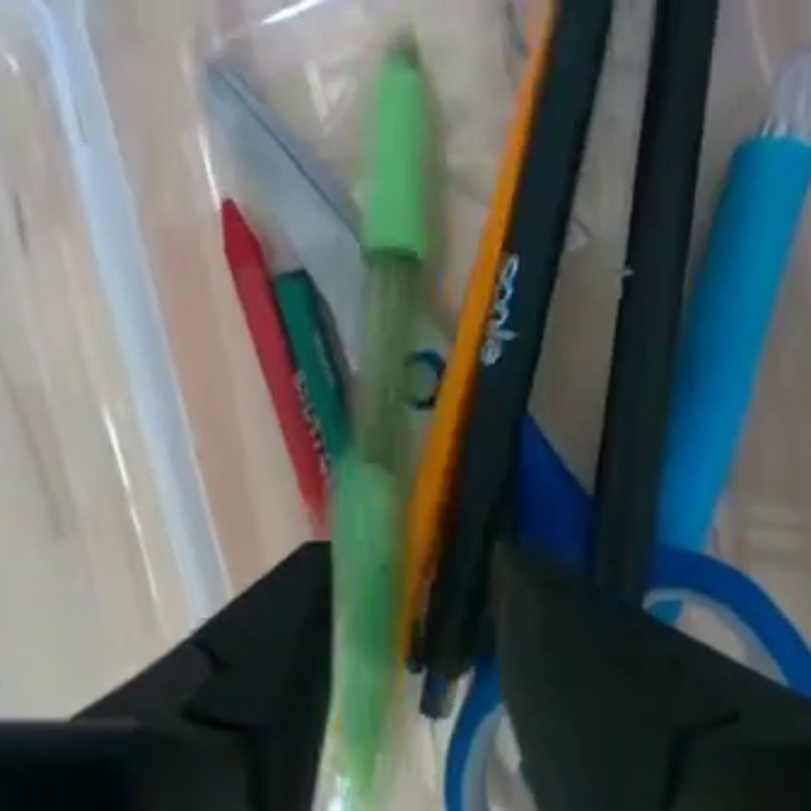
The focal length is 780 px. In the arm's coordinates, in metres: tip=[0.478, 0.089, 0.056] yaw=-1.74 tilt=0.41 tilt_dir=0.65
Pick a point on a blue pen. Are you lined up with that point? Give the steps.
Blue pen: at (739, 327)
Going straight down, the gripper lands at: (450, 543)
Error right in the image: about 0.047 m
Error up in the image: about 0.036 m
Image right, in the arm's axes = (cos(yaw), sin(yaw)) = (cos(-1.74), sin(-1.74)) = (-0.168, -0.986)
Image up, in the arm's axes = (-sin(yaw), cos(yaw)) = (0.986, -0.168)
Move = error right * image right + error up * image up = 0.047 * (-0.168, -0.986) + 0.036 * (0.986, -0.168) = (0.028, -0.052) m
Goal = tip + move = (0.478, 0.089) + (0.028, -0.052) = (0.506, 0.037) m
Length of the move = sqrt(0.028^2 + (-0.052)^2) = 0.059 m
Lined up (within 0.02 m)? 0.059 >= 0.02, so no
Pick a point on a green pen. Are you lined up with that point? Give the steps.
Green pen: at (377, 363)
Going straight down, the gripper lands at: (450, 543)
Error right in the image: about -0.017 m
Error up in the image: about 0.031 m
Image right, in the arm's axes = (cos(yaw), sin(yaw)) = (cos(-1.74), sin(-1.74)) = (-0.168, -0.986)
Image up, in the arm's axes = (-sin(yaw), cos(yaw)) = (0.986, -0.168)
Move = error right * image right + error up * image up = -0.017 * (-0.168, -0.986) + 0.031 * (0.986, -0.168) = (0.033, 0.012) m
Goal = tip + move = (0.478, 0.089) + (0.033, 0.012) = (0.511, 0.101) m
Length of the move = sqrt(0.033^2 + 0.012^2) = 0.035 m
Lined up (within 0.02 m)? 0.035 >= 0.02, so no
